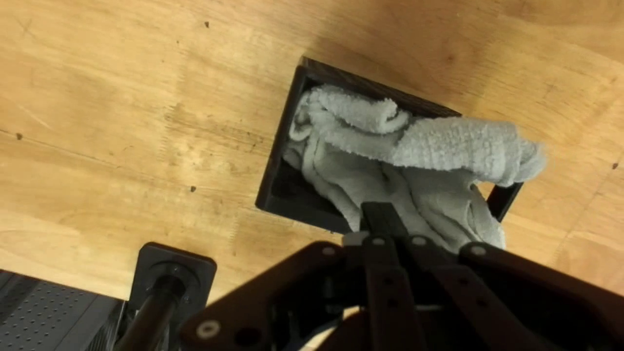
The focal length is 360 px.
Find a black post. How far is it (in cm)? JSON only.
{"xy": [144, 334], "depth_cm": 29.4}
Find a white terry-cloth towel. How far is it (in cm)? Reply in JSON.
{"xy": [341, 140], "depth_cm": 18.6}
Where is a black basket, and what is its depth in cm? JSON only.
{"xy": [289, 199], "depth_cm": 19.5}
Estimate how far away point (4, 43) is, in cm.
28.6
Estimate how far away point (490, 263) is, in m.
0.113
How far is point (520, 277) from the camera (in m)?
0.106
